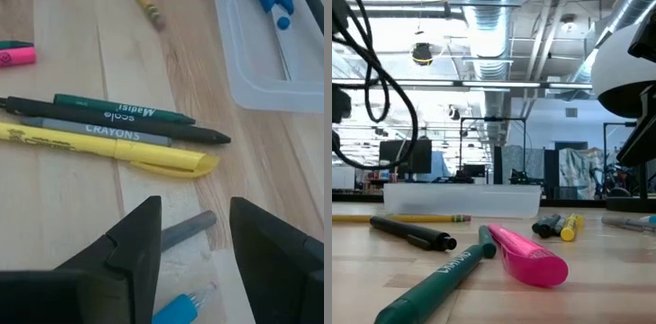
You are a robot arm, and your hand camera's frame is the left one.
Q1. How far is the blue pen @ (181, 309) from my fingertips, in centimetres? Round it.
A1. 7 centimetres.

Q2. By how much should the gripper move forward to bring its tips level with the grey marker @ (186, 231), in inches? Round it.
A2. 2 inches.

